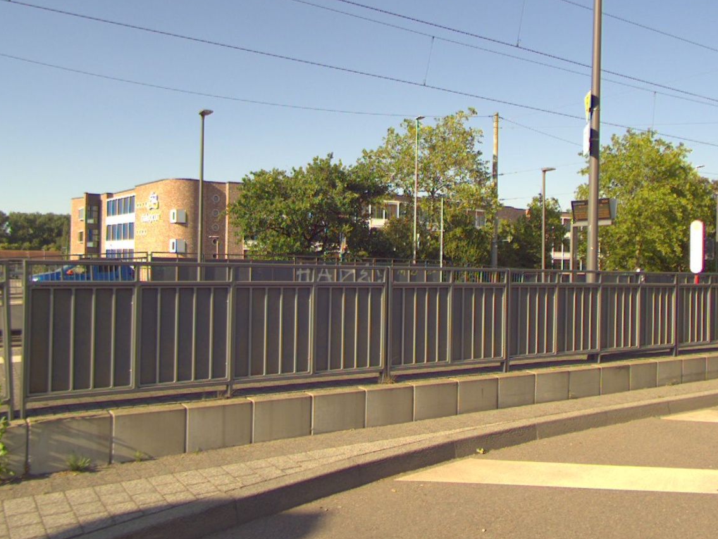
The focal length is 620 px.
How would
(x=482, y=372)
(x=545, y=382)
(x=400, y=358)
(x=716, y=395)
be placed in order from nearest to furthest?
1. (x=400, y=358)
2. (x=482, y=372)
3. (x=545, y=382)
4. (x=716, y=395)

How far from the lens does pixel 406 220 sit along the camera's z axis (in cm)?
4386

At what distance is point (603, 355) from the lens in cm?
719

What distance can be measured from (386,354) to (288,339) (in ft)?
3.05

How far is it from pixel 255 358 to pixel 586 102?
15.8 feet

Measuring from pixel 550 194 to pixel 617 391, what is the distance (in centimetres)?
4351

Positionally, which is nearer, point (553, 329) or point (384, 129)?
point (553, 329)

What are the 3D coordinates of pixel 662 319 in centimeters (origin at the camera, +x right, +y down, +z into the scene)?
(361, 57, 778)

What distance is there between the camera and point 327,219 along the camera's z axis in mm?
37054

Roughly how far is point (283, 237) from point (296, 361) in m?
30.2

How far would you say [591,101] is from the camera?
23.6 ft

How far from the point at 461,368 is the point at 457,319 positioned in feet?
1.54

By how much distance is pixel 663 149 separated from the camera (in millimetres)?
47667

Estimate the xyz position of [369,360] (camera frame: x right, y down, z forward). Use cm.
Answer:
(8, 73, 529)

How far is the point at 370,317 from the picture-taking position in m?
5.31

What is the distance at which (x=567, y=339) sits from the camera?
6780 mm

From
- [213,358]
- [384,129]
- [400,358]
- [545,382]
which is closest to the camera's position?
[213,358]

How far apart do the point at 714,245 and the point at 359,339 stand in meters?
66.3

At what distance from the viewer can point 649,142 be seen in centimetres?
5272

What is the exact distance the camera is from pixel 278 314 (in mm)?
4766

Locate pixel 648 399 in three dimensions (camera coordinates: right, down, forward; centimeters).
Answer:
(294, 127, 664)

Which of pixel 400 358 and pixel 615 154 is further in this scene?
pixel 615 154

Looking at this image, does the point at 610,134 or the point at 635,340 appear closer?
the point at 635,340
